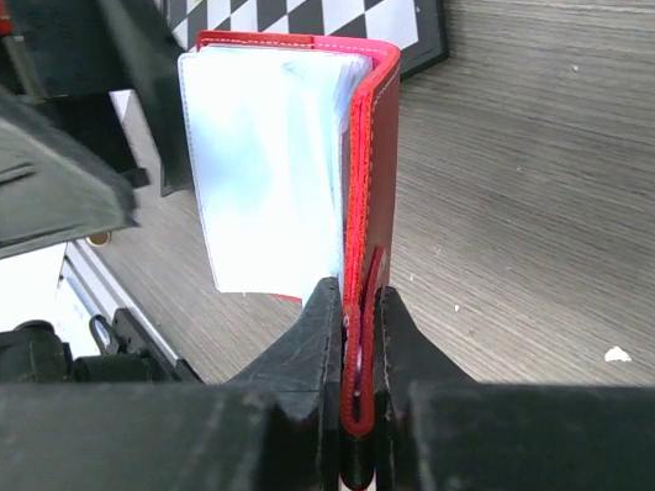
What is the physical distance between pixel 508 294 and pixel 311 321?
0.565 feet

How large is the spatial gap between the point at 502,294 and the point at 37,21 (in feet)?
0.768

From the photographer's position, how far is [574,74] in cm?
23.8

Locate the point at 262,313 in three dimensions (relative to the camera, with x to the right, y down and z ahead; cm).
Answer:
(-4.8, 5.1, 40.4)

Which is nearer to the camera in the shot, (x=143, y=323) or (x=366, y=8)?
(x=366, y=8)

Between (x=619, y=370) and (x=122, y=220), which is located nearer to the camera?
(x=122, y=220)

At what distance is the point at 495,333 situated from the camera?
26.0cm

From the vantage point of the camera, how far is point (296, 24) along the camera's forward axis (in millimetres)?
365

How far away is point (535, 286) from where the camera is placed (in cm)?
24.6

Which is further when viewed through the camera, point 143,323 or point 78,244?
point 78,244

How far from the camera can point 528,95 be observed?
0.255 metres

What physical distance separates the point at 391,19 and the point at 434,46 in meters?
0.040

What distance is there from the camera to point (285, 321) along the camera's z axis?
38.3 cm

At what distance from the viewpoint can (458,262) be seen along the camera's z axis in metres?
0.279

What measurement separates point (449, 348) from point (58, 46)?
22.7 centimetres

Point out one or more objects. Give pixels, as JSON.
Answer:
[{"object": "pale blue-grey sleeves", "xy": [267, 160]}]

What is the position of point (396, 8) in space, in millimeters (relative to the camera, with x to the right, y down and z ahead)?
(39, -135, 297)

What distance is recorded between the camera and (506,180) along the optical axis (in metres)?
0.261
